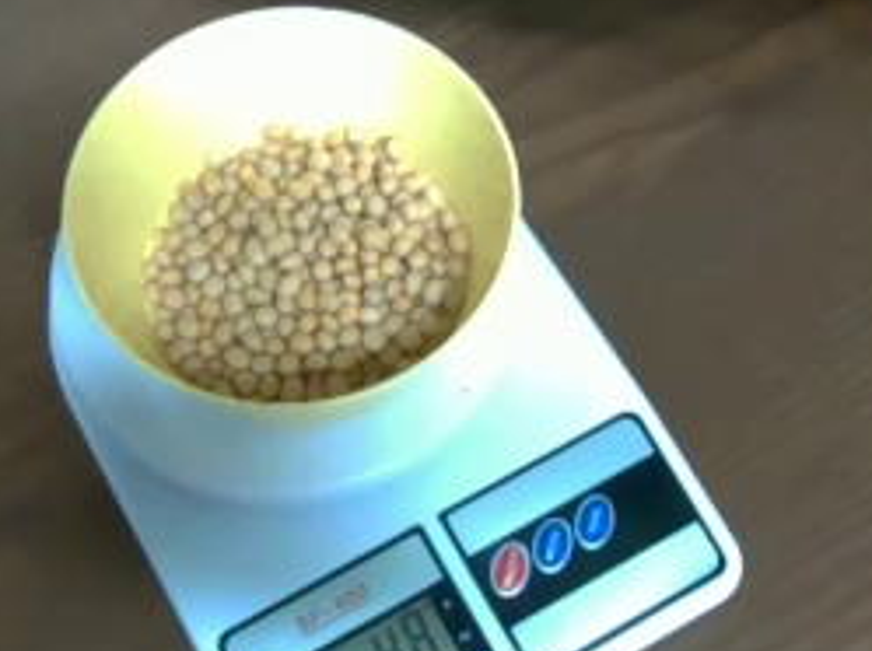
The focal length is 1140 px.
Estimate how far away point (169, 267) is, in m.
0.332
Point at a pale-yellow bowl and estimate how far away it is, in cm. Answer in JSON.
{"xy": [313, 68], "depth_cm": 32.7}
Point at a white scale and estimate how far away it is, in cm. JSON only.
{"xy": [407, 607], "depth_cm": 32.7}
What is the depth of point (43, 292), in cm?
38.4
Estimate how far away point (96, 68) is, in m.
0.412
